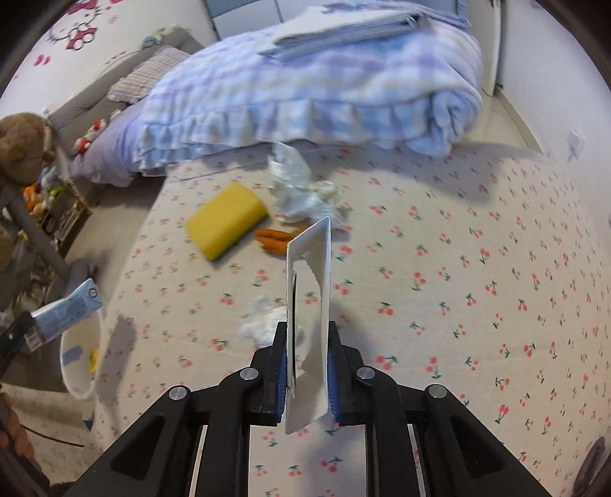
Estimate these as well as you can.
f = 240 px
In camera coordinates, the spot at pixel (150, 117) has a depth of thirty-two centimetres.
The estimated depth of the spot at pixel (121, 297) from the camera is twenty-six centimetres.
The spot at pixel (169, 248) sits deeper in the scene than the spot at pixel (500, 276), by ten centimetres.
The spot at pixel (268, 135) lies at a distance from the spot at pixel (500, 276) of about thirty-one centimetres.
